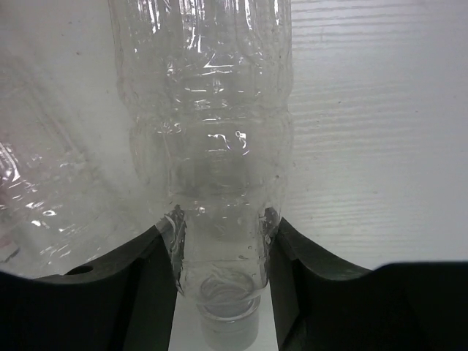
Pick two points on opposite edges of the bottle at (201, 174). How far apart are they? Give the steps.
Physical span ≈ 9.5 cm
Edges: (139, 175), (286, 173)
Apparent span = √((286 − 139)² + (175 − 173)²) = 147 px
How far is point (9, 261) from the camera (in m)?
0.211
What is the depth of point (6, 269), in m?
0.213
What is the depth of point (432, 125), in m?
0.172
